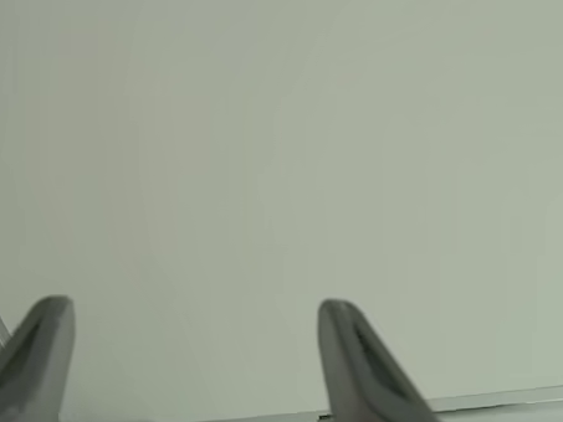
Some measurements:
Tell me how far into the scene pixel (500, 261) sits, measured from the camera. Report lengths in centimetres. ~76.5 cm
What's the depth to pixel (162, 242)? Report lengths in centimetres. ~72.8 cm
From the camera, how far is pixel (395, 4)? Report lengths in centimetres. ~62.8 cm
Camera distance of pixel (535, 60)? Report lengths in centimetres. ~65.3 cm
